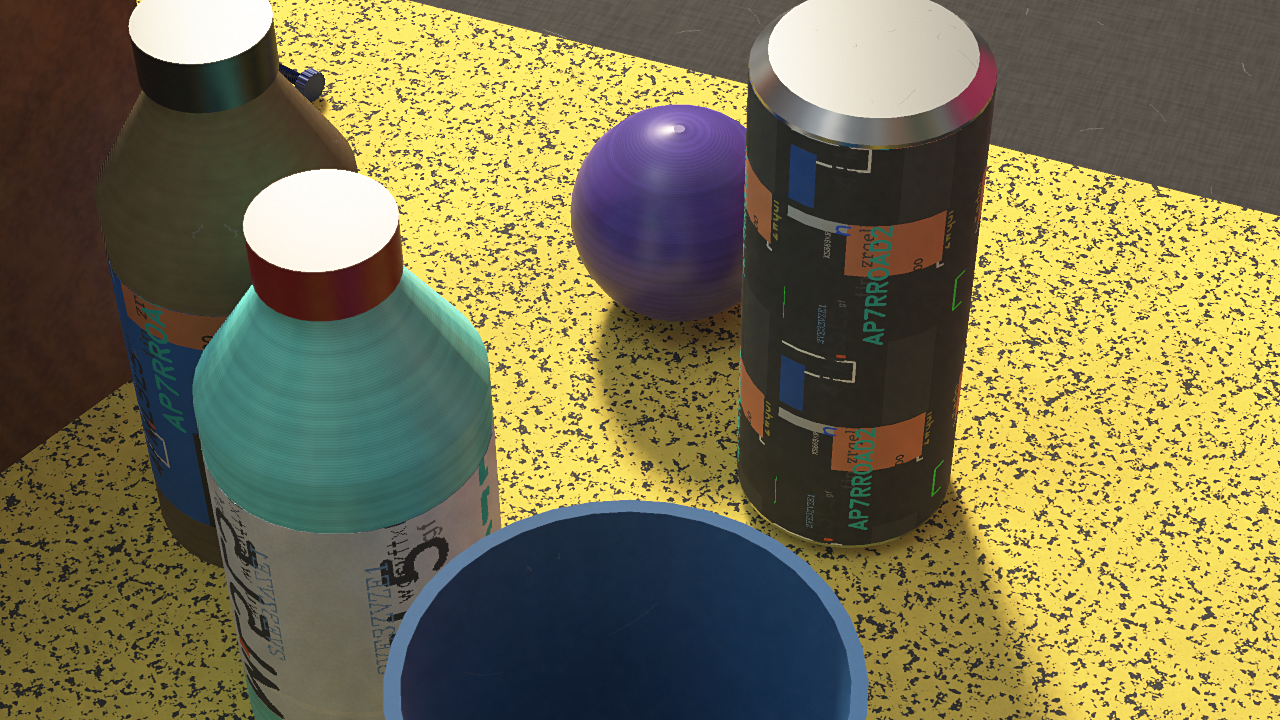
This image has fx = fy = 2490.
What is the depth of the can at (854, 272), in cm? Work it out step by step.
Physical size ~ 5.2 cm
Endpoints: (742, 269), (973, 276)
Apparent size = sqrt((973 - 742)**2 + (276 - 269)**2) = 231 px
Depth = focal length * physical size / apparent size = 2490 * 5.2 / 231 = 56.1 cm
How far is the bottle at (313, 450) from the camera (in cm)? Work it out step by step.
Physical size ~ 6.0 cm
Endpoints: (205, 470), (493, 418)
Apparent size = sqrt((493 - 205)**2 + (470 - 418)**2) = 293 px
Depth = focal length * physical size / apparent size = 2490 * 6.0 / 293 = 51.0 cm
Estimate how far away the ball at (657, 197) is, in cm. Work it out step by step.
Physical size ~ 5.5 cm
Endpoints: (654, 318), (660, 106)
Apparent size = sqrt((660 - 654)**2 + (318 - 106)**2) = 212 px
Depth = focal length * physical size / apparent size = 2490 * 5.5 / 212 = 64.6 cm
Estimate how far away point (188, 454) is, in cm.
57.9
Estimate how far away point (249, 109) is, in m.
0.53
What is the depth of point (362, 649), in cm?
52.6
